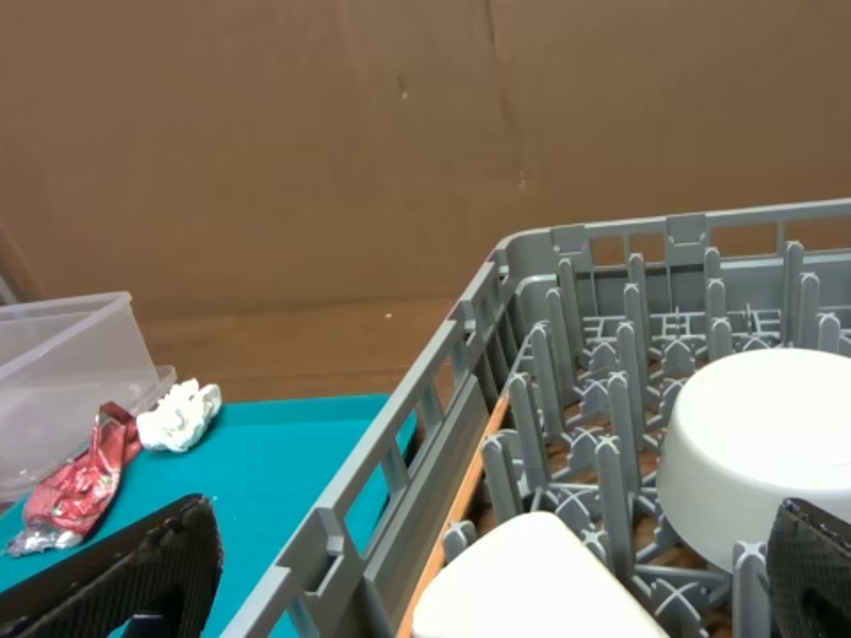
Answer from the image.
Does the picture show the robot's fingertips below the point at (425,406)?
yes
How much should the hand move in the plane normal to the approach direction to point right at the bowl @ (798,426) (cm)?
12.1 right; 6.2 down
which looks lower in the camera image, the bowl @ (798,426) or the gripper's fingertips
the gripper's fingertips
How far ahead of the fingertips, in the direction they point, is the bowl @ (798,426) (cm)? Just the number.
11.7
